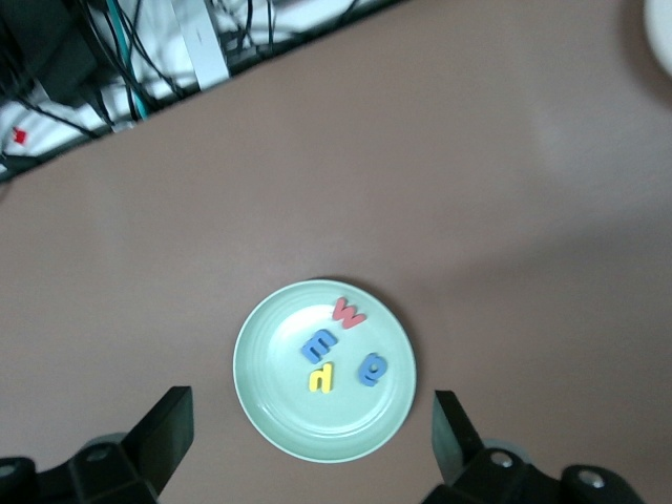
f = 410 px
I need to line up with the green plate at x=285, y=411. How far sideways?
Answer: Left by 2.1 inches.
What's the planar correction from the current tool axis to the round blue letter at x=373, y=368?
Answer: Right by 1.9 inches, down by 3.4 inches.
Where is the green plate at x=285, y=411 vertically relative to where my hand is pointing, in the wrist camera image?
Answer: Down by 5.6 inches.
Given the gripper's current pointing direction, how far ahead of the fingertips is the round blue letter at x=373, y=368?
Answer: About 11.0 inches.
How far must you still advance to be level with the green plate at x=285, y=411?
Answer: About 11.4 inches.
